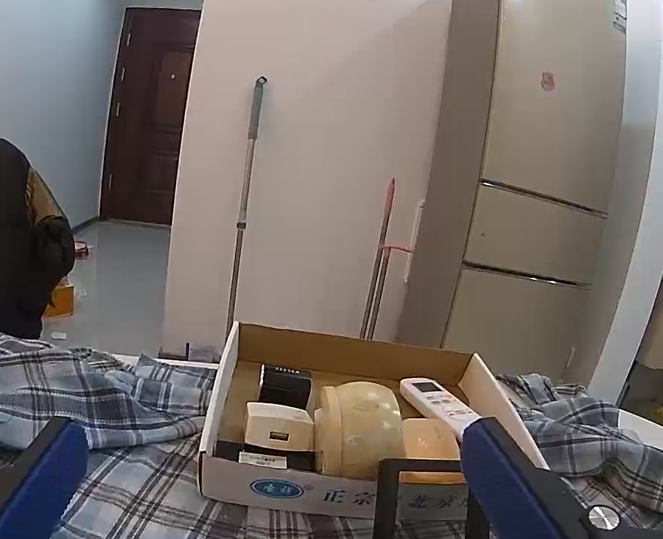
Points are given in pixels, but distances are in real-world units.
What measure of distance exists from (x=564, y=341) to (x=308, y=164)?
1125 mm

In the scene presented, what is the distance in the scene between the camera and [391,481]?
0.764 ft

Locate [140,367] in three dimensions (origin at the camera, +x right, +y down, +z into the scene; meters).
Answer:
(-0.165, 0.085, 0.362)

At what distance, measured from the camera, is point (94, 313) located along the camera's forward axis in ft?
6.856

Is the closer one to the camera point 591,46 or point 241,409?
point 241,409

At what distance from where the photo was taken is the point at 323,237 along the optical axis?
5.626 ft

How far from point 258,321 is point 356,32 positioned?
118.7 cm

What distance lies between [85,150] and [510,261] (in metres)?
3.548

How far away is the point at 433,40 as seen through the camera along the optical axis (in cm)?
158.3

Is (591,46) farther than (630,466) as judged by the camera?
Yes

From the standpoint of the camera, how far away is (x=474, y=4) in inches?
51.48

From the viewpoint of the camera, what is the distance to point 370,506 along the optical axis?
0.832 ft

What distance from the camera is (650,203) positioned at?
4.649 ft

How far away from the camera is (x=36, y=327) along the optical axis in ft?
4.221

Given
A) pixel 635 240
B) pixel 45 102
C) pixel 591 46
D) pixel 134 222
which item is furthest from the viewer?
pixel 134 222

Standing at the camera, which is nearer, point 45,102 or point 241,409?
point 241,409

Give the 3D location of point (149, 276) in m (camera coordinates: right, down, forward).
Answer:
(-1.174, 0.038, 2.776)

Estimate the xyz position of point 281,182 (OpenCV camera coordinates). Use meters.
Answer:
(-0.180, -0.322, 1.648)

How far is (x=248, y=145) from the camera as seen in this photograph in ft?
5.176

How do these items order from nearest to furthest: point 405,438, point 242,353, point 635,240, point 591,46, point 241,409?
1. point 405,438
2. point 241,409
3. point 242,353
4. point 591,46
5. point 635,240

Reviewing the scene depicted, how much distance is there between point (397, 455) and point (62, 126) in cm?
354.6

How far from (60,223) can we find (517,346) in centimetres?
152.0

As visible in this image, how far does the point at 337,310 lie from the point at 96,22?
10.588 ft
